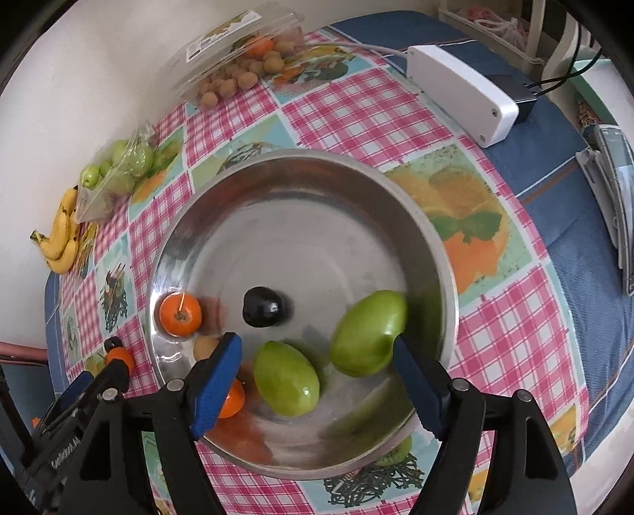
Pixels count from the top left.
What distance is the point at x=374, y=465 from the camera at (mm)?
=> About 135 millimetres
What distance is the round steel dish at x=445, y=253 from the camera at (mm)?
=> About 121 millimetres
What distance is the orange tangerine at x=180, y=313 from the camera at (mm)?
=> About 169 millimetres
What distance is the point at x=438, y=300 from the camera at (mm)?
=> About 122 millimetres
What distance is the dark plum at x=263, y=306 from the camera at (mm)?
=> About 158 millimetres
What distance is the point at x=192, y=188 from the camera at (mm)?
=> About 229 millimetres
